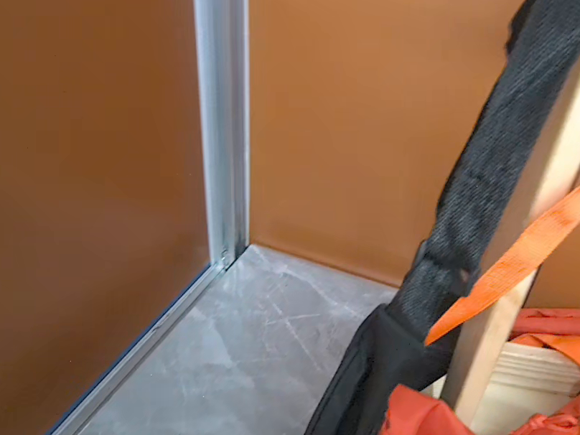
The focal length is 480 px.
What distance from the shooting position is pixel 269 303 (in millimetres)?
589

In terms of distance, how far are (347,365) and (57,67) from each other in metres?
0.309

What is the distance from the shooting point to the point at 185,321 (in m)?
0.558

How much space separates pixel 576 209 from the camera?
0.220 m

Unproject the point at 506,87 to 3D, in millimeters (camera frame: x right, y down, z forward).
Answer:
(83, -46, 178)

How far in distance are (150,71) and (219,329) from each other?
251mm

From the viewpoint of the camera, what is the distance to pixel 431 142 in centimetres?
54.5

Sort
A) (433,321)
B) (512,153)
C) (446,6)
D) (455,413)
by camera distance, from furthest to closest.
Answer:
(446,6) > (455,413) > (433,321) > (512,153)

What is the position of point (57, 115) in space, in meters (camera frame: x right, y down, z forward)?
(-0.171, -0.069, 0.428)

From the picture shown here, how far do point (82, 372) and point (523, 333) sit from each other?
0.463 meters

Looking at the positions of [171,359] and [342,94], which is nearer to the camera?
[171,359]

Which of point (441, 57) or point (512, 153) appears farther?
point (441, 57)

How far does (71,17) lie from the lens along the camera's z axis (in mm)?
422

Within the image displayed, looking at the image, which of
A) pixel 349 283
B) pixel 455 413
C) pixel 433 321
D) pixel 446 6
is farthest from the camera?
pixel 349 283

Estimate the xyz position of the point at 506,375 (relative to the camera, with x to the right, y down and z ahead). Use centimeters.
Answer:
(22.5, 15.3, 45.7)

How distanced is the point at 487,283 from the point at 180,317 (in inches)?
16.62

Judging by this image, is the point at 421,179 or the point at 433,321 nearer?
the point at 433,321

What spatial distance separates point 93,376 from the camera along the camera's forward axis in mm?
533

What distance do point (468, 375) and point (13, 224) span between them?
349 millimetres

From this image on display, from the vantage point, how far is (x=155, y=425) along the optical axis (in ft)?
1.468

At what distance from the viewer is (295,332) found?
0.547 m

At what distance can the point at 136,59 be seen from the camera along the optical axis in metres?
0.493

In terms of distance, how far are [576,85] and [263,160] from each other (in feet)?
1.580
